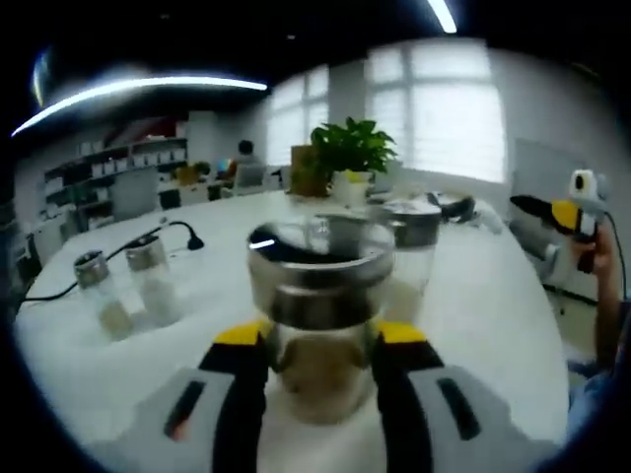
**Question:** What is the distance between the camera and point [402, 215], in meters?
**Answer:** 0.120 m.

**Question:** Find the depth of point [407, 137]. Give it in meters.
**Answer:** 2.042 m.

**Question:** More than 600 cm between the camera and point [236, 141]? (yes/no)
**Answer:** No.

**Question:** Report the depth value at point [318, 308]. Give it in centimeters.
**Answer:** 5.8 cm.

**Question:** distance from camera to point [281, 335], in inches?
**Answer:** 2.7 in.

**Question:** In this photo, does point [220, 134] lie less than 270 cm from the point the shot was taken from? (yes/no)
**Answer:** No.

